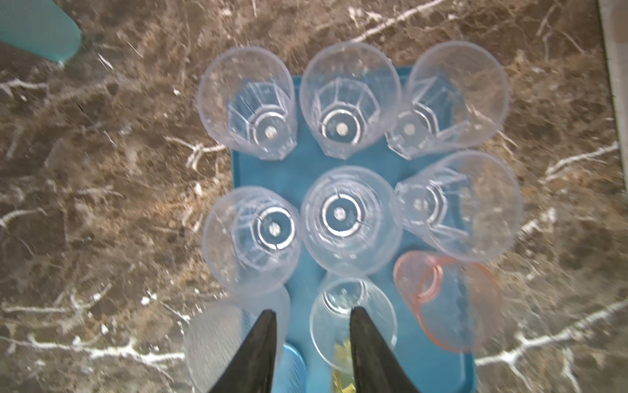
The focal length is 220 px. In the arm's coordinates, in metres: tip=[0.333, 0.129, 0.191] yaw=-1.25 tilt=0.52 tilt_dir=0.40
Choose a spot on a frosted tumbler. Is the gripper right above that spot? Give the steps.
Frosted tumbler: pixel (343, 120)
Spot straight below the gripper: (318, 268)
Error right in the image ≈ 0.027 m
Error up in the image ≈ 0.146 m
Image right, in the arm's axes = (cos(yaw), sin(yaw)) = (cos(-1.25), sin(-1.25)) = (0.315, -0.949)
Image up, in the arm's axes = (-sin(yaw), cos(yaw)) = (0.949, 0.315)
Move = error right · image right + error up · image up = 0.027 · (0.315, -0.949) + 0.146 · (0.949, 0.315) = (0.147, 0.020) m
Target = tip + move = (0.333, 0.129) + (0.147, 0.020) = (0.480, 0.149) m
Length of the move = √(0.147² + 0.020²) = 0.148 m
Lined up (within 0.02 m)? 0.148 ≥ 0.02, so no
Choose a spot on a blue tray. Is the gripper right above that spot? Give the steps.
Blue tray: pixel (441, 371)
Spot straight below the gripper: (318, 268)
Error right in the image ≈ 0.146 m
Error up in the image ≈ -0.135 m
Image right, in the arm's axes = (cos(yaw), sin(yaw)) = (cos(-1.25), sin(-1.25)) = (0.315, -0.949)
Image up, in the arm's axes = (-sin(yaw), cos(yaw)) = (0.949, 0.315)
Move = error right · image right + error up · image up = 0.146 · (0.315, -0.949) + (-0.135) · (0.949, 0.315) = (-0.082, -0.181) m
Target = tip + move = (0.333, 0.129) + (-0.082, -0.181) = (0.251, -0.052) m
Length of the move = √((-0.082)² + (-0.181)²) = 0.199 m
Lined up (within 0.02 m)? 0.199 ≥ 0.02, so no
